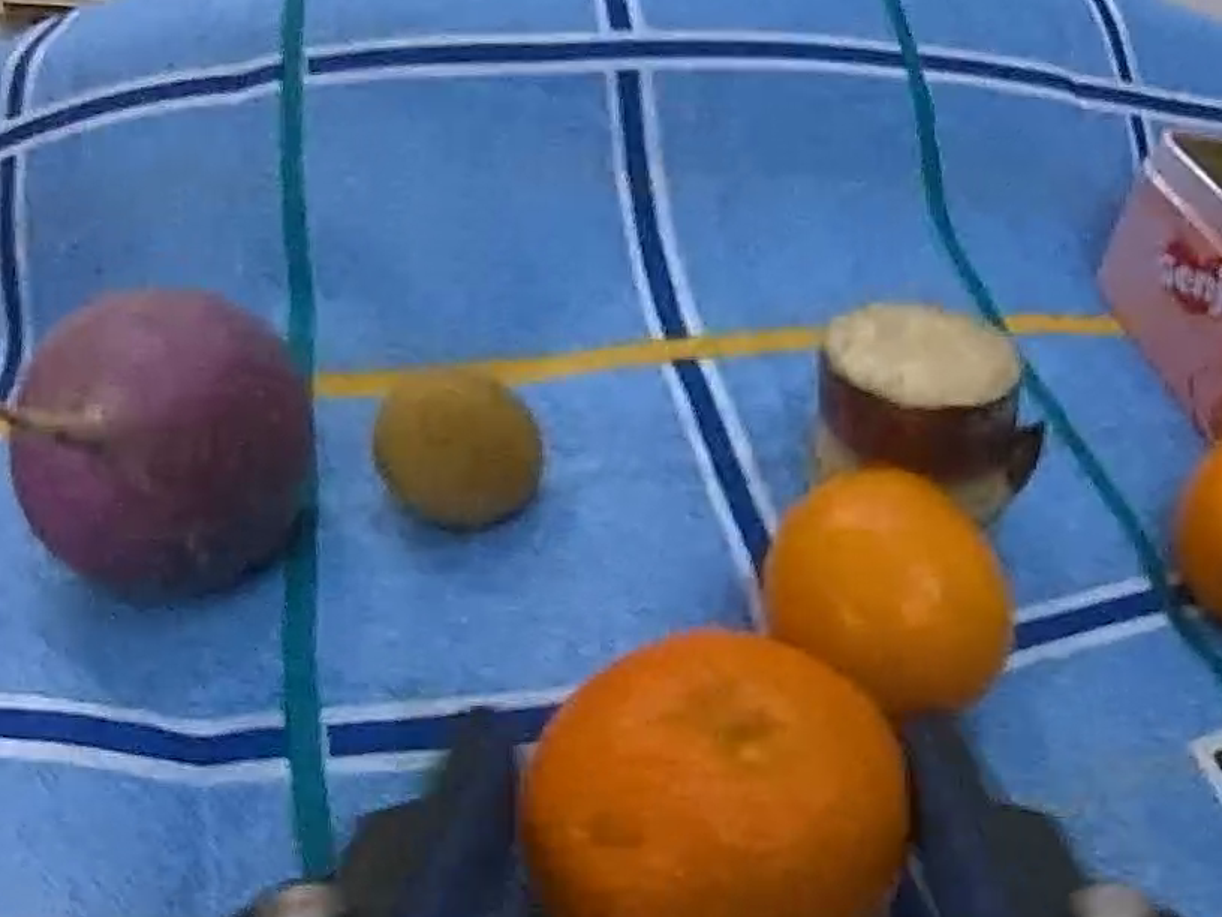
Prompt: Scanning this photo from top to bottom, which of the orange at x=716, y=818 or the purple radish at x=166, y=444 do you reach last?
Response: the orange

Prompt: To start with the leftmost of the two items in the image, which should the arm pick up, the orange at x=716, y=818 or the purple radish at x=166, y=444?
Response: the purple radish

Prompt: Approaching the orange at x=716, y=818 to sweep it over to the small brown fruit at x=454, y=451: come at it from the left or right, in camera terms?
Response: right

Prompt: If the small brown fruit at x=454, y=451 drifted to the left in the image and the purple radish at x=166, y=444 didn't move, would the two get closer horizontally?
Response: yes

